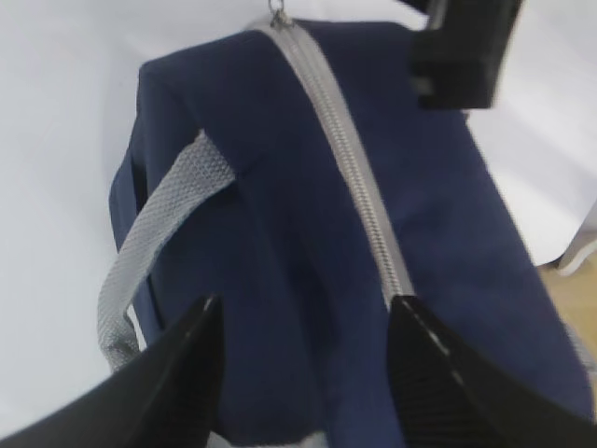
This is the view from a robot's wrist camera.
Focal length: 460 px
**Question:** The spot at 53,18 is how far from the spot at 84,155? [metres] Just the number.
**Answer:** 0.09

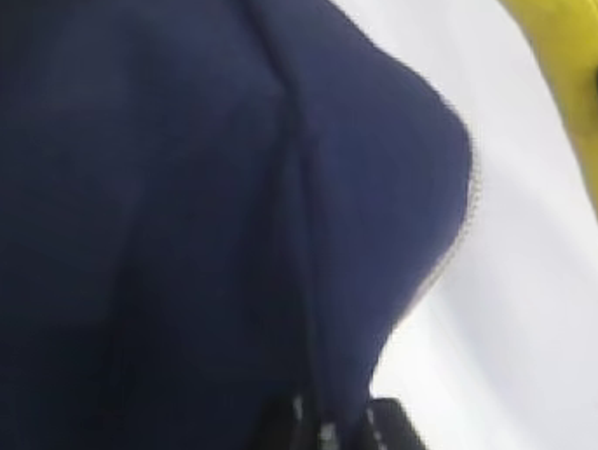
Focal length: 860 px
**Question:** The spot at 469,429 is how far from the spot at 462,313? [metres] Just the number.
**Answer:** 0.06

